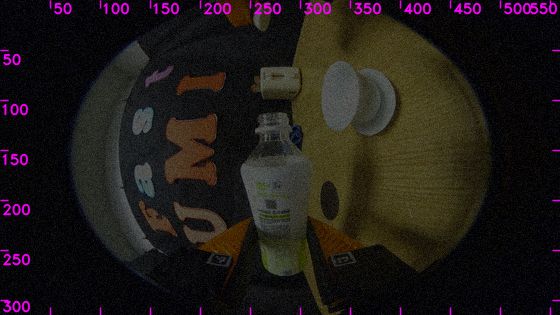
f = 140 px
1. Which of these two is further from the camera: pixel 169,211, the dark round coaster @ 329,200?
Pixel 169,211.
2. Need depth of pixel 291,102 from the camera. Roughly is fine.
26 inches.
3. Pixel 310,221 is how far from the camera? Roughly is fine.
5 inches.
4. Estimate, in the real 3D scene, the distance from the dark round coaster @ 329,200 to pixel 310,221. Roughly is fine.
7 inches.
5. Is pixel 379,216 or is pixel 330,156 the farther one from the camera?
Pixel 330,156.
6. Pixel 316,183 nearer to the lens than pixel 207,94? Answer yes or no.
Yes.
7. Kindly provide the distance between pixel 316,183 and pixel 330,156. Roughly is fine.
4 inches.
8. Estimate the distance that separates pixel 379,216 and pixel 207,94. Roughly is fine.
32 inches.
